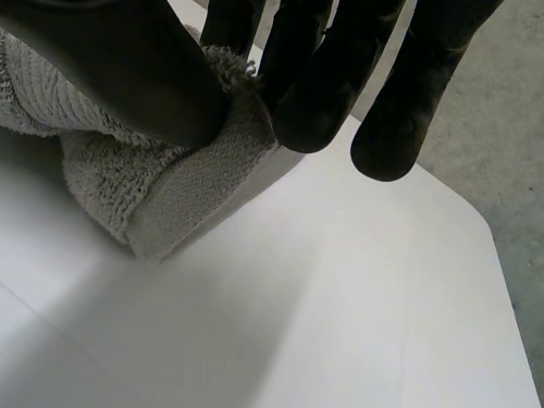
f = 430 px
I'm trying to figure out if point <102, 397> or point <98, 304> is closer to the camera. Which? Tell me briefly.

Depth-wise, of point <102, 397> and point <98, 304>, the nearer is point <102, 397>.

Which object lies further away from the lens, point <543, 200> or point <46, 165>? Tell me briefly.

When point <543, 200> and point <46, 165> are compared by camera distance, the farther is point <543, 200>.

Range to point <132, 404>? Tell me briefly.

In this image, the depth of point <132, 404> is roughly 6.6 inches.

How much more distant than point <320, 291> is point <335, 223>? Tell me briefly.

The distance from the camera to point <335, 223> exceeds that to point <320, 291> by 2.9 inches.

